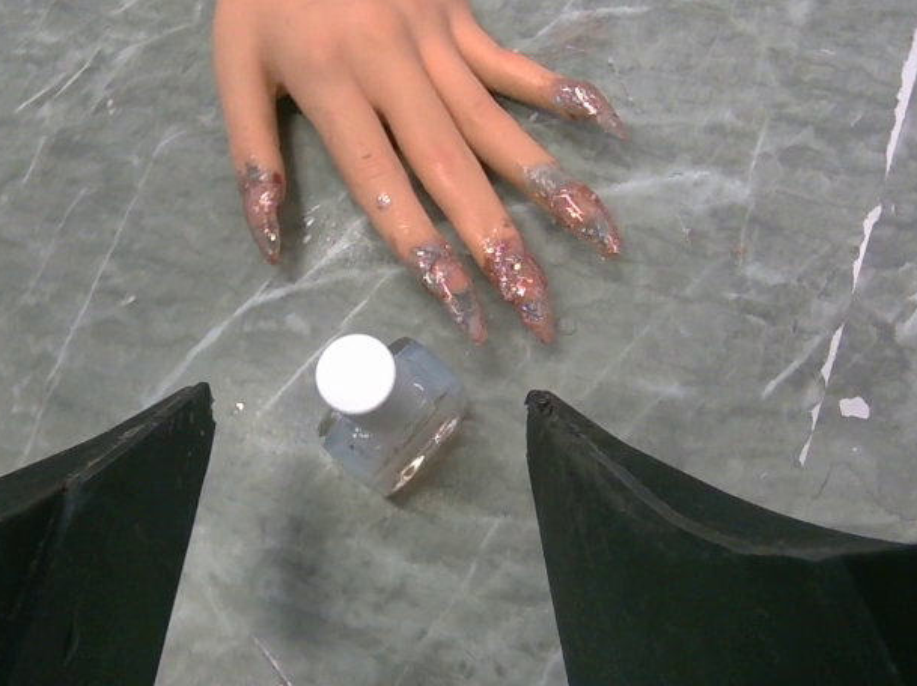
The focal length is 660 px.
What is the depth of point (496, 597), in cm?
17.0
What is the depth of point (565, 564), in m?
0.115
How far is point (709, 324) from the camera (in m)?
0.186
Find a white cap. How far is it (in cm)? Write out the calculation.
Location: (354, 376)
Endpoints: (315, 374), (395, 374)
Apparent span = 395 - 315 = 80 px
Real span ≈ 1.5 cm
Distance from the camera = focal length × real span / apparent span = 660 × 1.5 / 80 = 12.4 cm
